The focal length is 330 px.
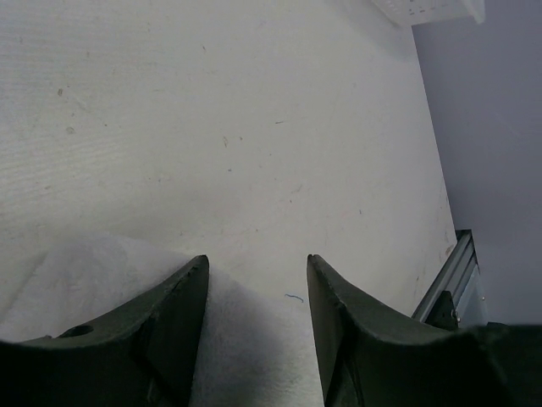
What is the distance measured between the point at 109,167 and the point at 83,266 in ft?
0.171

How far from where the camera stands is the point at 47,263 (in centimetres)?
14.8

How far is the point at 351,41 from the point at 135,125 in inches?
11.68

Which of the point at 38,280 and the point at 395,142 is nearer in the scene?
the point at 38,280

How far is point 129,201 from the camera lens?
17.8 cm

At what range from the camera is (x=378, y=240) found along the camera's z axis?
378 millimetres

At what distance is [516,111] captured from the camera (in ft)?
1.757

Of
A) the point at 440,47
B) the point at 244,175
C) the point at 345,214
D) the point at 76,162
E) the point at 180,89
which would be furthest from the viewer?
the point at 440,47

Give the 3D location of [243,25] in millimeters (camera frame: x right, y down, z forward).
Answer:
(-26, -141, 256)

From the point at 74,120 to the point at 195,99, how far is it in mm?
77

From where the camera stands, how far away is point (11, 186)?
14.2 centimetres

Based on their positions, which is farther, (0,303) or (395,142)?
(395,142)

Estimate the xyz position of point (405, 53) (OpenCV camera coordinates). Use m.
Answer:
(0.198, -0.234, 0.503)

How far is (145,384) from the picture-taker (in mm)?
74

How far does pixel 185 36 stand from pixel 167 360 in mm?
202

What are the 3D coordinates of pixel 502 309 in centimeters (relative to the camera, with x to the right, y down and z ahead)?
(45.5, 20.7, 65.6)

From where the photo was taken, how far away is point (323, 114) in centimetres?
32.2

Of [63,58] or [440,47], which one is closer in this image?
[63,58]

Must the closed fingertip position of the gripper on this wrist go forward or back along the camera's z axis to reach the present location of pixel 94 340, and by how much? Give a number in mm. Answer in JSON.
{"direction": "back", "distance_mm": 84}

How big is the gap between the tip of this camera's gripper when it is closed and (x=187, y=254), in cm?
6.9

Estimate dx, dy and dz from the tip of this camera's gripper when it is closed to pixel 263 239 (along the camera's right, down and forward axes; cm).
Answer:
(-0.1, 0.1, 10.0)

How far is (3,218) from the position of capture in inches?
5.48

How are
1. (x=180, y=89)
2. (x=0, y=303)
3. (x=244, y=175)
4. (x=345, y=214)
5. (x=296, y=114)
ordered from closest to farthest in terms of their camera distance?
(x=0, y=303)
(x=180, y=89)
(x=244, y=175)
(x=296, y=114)
(x=345, y=214)

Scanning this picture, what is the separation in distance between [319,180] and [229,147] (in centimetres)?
10.6

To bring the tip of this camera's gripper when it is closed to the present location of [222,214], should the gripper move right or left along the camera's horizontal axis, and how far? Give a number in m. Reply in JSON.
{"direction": "left", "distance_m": 0.028}

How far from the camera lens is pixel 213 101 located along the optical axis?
0.228 m

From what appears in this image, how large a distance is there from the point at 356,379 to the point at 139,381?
46 millimetres
